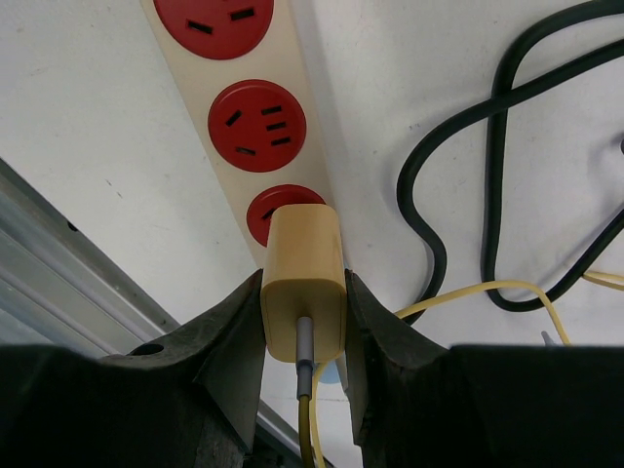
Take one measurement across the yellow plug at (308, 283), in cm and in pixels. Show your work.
True size ≈ 2.6 cm
Opposite edges: (262, 283), (344, 283)
Apparent size = 344 − 262 = 82 px
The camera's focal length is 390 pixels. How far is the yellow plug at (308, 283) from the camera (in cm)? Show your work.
Distance = focal length × true size / apparent size = 390 × 2.6 / 82 = 12.4 cm
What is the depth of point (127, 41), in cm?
14.9
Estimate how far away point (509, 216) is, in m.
0.222
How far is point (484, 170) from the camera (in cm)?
20.1
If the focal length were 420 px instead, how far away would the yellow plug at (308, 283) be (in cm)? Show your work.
Distance = focal length × true size / apparent size = 420 × 2.6 / 82 = 13.3 cm
